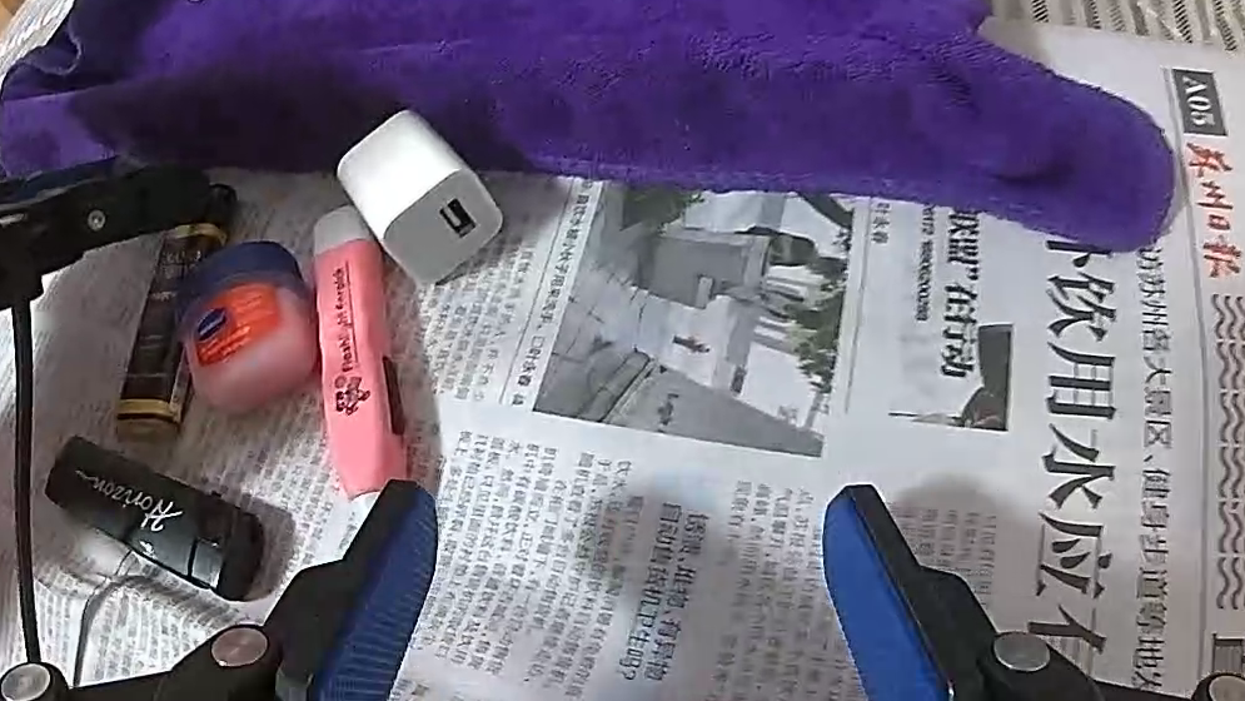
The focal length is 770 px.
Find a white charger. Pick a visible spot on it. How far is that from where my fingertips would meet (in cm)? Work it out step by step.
Where the fingertips would meet: at (638, 512), depth ~ 12.9 cm
White charger: at (419, 197), depth ~ 16.0 cm
Forward = object depth - fingertip depth = 16.0 - 12.9 = 3.1 cm
Right of the fingertips ~ -4.7 cm
Down from the fingertips ~ -5.9 cm
Straight-line distance = sqrt(forward**2 + right**2 + down**2) = sqrt(3.1**2 + (-4.7)**2 + (-5.9)**2) = 8.2 cm
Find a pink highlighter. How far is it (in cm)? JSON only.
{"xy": [354, 351], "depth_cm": 16.3}
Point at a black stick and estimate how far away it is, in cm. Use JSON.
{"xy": [154, 520], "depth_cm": 15.0}
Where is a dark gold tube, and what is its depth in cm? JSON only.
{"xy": [167, 326], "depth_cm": 18.2}
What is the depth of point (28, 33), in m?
0.341
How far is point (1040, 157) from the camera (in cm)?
13.6
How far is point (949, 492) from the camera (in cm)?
13.2
